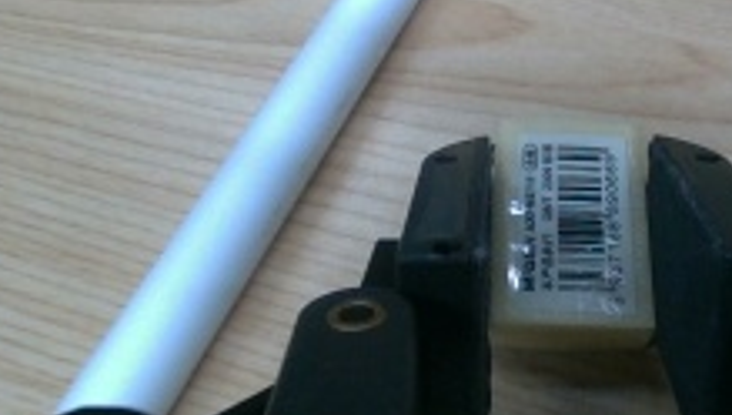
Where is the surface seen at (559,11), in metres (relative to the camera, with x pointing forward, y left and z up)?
(0.130, -0.036, 0.036)

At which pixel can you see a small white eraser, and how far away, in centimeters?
[569,212], 8.8 centimeters

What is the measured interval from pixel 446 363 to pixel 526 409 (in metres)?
0.033

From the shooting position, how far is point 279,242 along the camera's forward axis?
12.2cm

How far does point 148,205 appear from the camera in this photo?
0.429 feet

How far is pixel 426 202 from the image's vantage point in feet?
0.273

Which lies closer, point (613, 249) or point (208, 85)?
point (613, 249)

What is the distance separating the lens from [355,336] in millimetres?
69

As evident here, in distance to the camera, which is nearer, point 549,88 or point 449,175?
point 449,175

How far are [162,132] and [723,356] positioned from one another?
0.103 m

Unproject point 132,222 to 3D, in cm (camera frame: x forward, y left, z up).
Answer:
(13.0, 3.8, -0.2)

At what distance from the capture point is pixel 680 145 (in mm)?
87

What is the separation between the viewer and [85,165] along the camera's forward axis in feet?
0.451

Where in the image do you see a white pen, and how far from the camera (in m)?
(292,112), 0.120 m

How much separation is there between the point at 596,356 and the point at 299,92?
6.2 centimetres

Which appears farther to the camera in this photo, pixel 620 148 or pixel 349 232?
pixel 349 232

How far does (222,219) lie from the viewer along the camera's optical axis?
114mm

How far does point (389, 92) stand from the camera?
130 millimetres
